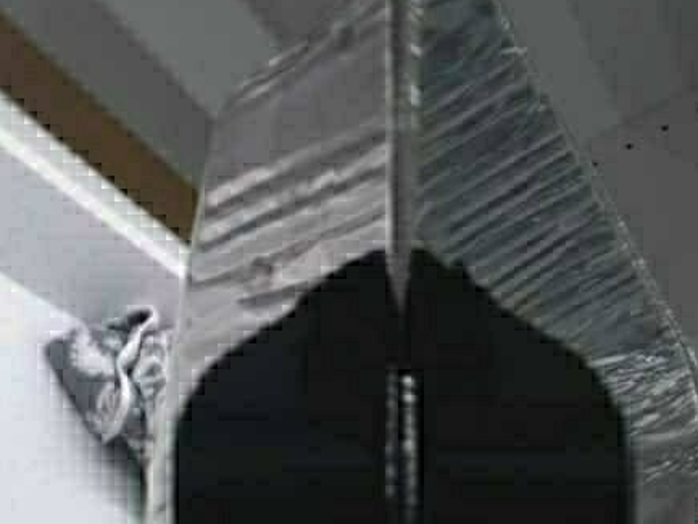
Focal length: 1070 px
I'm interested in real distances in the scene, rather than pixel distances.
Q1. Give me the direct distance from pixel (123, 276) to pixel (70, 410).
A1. ~0.118 meters.

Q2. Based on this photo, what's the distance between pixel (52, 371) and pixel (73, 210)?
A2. ~0.130 meters.

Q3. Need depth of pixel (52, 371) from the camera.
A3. ~0.857 meters.

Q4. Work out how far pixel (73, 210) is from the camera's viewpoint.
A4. ~0.831 meters.

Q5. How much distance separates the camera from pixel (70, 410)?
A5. ~0.855 meters.

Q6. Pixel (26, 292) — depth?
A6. ~0.880 meters.

